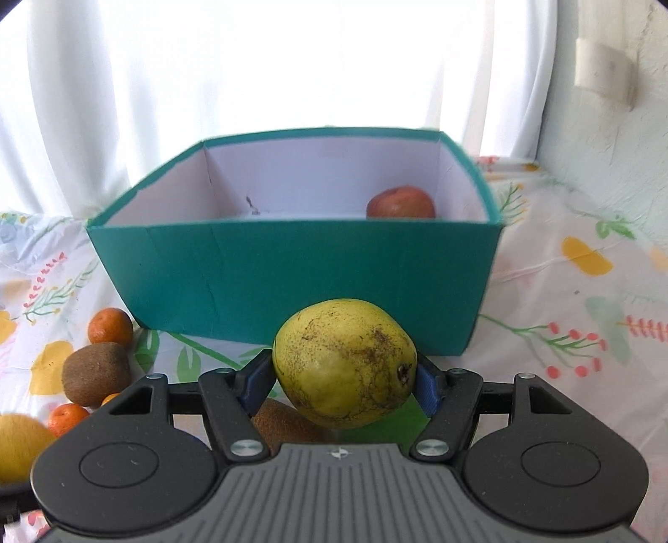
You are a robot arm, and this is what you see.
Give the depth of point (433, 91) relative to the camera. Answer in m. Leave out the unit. 0.407
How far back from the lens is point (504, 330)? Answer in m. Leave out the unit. 0.221
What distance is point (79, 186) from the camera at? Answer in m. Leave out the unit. 0.373
